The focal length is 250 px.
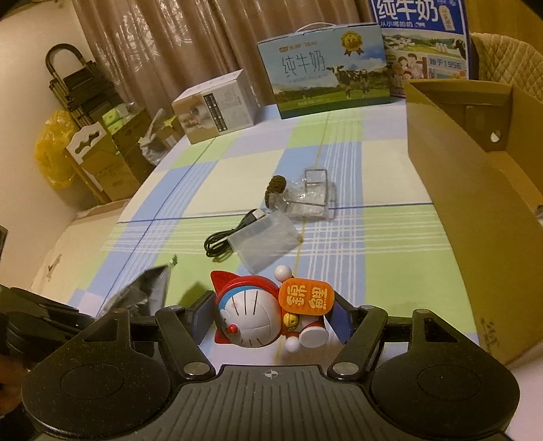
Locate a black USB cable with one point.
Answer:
(224, 241)

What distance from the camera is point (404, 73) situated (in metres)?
0.446

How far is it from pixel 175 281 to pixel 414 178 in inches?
14.05

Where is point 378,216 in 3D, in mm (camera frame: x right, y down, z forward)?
(132, -24, 291)

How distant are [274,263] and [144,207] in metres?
0.343

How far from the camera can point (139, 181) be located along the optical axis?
111.8cm

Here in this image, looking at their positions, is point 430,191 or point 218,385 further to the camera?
point 430,191

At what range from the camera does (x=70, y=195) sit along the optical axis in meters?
1.295

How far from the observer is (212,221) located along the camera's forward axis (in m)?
0.380

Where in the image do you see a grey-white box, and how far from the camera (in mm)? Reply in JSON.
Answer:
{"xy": [217, 109], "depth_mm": 554}

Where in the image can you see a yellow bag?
(54, 149)

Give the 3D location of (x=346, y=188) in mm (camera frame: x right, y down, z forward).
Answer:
(106, -66, 342)

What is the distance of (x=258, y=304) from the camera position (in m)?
0.119

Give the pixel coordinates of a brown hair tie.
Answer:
(277, 185)

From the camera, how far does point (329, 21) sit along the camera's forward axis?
3.153 feet

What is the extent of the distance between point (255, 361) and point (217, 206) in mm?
258

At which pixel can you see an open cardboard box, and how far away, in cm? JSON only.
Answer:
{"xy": [475, 190], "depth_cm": 15.0}

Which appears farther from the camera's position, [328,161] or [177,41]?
[177,41]

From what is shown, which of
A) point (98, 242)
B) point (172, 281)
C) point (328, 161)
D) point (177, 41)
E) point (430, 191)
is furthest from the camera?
point (177, 41)

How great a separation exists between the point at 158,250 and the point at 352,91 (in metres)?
0.513

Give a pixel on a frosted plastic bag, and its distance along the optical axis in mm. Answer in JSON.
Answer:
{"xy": [265, 241], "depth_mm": 301}

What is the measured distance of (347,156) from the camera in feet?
1.284

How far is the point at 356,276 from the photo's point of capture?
0.246 meters
